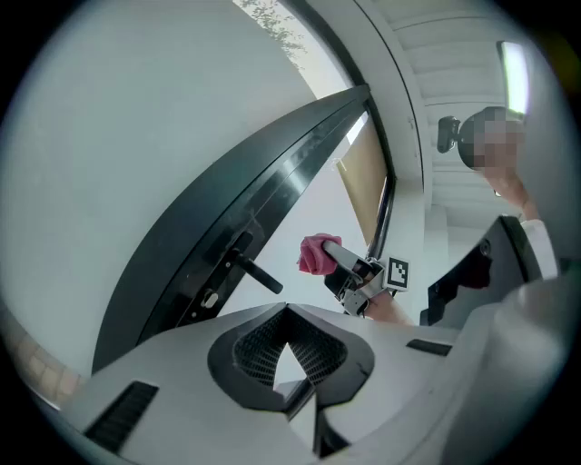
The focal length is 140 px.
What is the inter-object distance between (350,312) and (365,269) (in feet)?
0.295

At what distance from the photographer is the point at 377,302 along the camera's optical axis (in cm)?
22.6

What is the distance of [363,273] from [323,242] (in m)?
0.103

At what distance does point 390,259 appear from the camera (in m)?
0.230

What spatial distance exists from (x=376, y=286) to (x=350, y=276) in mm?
53

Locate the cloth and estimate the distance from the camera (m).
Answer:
(316, 254), 0.272 m

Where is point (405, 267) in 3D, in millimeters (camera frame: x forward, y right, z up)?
(220, 225, -77)

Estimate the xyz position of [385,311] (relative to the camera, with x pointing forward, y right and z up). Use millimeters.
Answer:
(220, 190, -167)

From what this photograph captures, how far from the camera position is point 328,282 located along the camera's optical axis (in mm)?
289

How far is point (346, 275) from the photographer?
26.6cm

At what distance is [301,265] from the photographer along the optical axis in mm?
298

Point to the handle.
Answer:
(257, 272)

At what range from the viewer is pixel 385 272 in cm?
22.2

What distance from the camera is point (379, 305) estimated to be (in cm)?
22.4

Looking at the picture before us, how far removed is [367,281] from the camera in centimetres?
23.9
